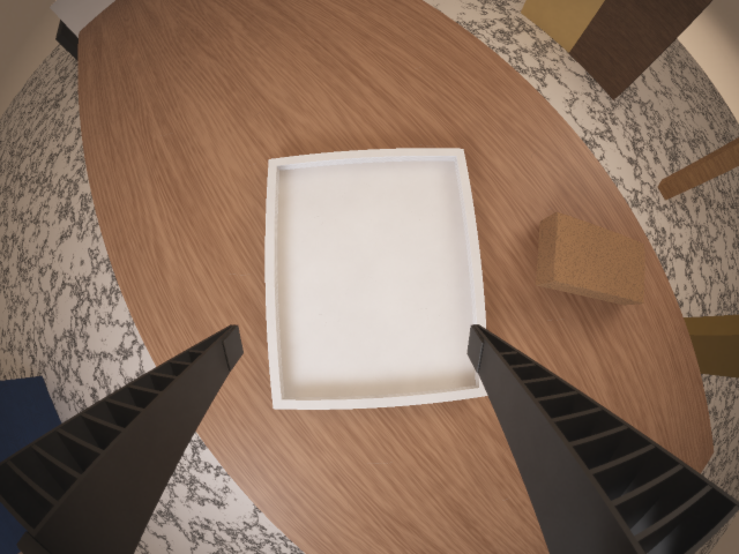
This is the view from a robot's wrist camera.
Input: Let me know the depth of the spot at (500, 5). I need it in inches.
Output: It's 49.6 inches away.
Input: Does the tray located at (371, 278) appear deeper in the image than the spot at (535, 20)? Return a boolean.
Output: False
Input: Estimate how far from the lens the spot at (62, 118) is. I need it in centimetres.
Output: I'd say 121.8 centimetres.
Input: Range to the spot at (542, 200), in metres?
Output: The camera is 0.256 metres from the spot at (542, 200).
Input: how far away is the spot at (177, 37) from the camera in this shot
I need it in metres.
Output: The depth is 0.296 metres.
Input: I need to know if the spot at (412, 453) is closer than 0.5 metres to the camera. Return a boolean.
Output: True
